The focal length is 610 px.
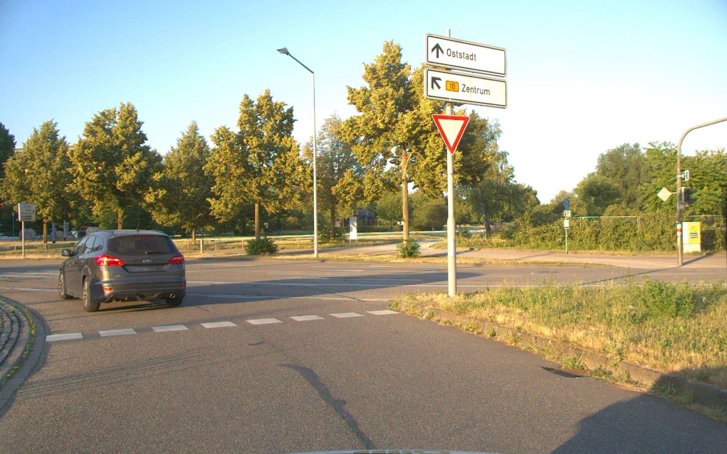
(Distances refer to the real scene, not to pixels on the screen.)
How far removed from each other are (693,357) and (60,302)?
40.1ft

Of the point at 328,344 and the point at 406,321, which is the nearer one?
the point at 328,344

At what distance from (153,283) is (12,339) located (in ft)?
9.01

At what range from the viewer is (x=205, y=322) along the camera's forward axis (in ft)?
33.0

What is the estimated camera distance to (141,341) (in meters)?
8.52

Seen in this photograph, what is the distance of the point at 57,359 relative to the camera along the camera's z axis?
24.1 feet

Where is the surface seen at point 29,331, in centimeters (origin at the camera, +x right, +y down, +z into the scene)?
(-513, 156, 921)

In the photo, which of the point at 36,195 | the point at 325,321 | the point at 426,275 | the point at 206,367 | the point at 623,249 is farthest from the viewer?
the point at 36,195

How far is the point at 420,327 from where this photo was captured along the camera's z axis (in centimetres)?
937

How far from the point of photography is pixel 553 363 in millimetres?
7027

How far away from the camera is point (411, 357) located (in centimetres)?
734

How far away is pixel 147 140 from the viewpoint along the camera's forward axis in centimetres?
4079

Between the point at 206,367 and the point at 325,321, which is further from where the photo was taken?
the point at 325,321

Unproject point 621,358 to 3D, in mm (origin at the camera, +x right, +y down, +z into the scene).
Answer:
(2644, 1348, 6411)

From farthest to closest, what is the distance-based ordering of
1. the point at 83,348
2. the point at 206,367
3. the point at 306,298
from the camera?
the point at 306,298 > the point at 83,348 > the point at 206,367

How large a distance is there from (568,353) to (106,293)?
761cm

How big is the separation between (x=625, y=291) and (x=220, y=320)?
6.65 m

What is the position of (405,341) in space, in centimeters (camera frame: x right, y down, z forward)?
(49, 153, 830)

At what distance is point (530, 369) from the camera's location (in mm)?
6650

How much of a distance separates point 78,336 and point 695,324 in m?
8.51

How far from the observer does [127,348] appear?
7953 mm

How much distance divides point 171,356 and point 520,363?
4.10 m

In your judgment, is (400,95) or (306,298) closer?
(306,298)
